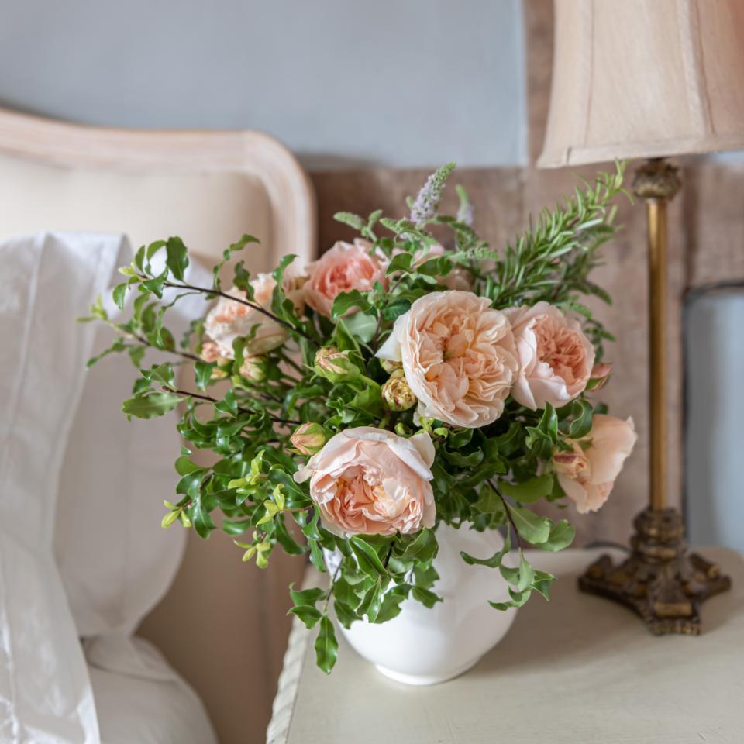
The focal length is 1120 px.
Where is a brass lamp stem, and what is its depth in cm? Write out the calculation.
Position in the image: (656, 526)
Edges: (656, 158), (660, 631)
Size in the image = √((660 - 656)² + (631 - 158)²) = 473 px
Real size ≈ 37.5 cm
Depth = focal length · real size / size in the image = 1120 · 37.5 / 473 = 88.8 cm
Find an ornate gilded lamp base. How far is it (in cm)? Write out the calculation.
Position in the image: (658, 575)
Edges: (601, 556), (706, 598)
Size in the image = √((706 - 601)² + (598 - 556)²) = 113 px
Real size ≈ 9.0 cm
Depth = focal length · real size / size in the image = 1120 · 9.0 / 113 = 89.2 cm
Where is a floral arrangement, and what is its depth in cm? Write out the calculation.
Position in the image: (390, 397)
Edges: (130, 416), (607, 366)
Size in the image = √((607 - 130)² + (416 - 366)²) = 480 px
Real size ≈ 30.2 cm
Depth = focal length · real size / size in the image = 1120 · 30.2 / 480 = 70.5 cm
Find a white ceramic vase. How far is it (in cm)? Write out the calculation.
Position in the image: (446, 621)
Edges: (385, 674), (503, 541)
Size in the image = √((503 - 385)² + (674 - 541)²) = 178 px
Real size ≈ 12.0 cm
Depth = focal length · real size / size in the image = 1120 · 12.0 / 178 = 75.5 cm
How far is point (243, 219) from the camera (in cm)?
99.6
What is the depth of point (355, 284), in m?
0.722
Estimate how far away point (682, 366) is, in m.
1.074
